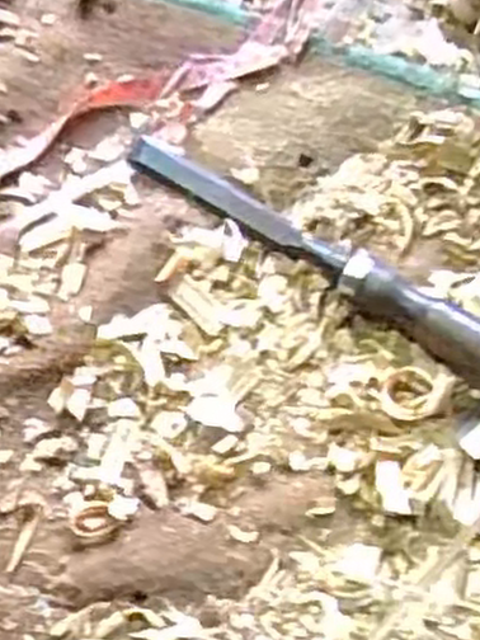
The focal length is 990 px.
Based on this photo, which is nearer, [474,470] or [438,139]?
[474,470]

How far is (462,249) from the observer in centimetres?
49.0

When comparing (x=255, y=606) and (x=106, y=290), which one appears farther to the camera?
(x=106, y=290)

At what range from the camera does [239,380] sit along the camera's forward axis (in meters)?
0.477

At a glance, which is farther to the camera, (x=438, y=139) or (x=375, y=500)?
(x=438, y=139)

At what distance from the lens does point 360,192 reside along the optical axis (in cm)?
50.4

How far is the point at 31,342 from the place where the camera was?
1.623ft

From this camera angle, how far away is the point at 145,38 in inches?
21.59

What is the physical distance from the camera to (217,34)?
0.542m

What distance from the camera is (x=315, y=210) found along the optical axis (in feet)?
1.652

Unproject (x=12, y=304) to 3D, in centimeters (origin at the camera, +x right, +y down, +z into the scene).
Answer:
(-11.1, -0.7, 49.9)

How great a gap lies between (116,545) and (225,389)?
8.9cm

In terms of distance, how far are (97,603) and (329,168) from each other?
0.242 m

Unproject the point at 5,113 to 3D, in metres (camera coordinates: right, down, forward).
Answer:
(-0.121, -0.106, 0.539)

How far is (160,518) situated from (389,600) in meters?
0.113

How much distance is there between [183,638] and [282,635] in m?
0.045

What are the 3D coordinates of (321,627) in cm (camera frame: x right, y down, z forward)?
(3.7, 13.9, 43.4)

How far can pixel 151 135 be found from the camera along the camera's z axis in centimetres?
52.7

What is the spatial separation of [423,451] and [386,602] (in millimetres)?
71

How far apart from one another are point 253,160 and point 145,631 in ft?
0.777

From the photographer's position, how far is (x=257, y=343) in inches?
19.08
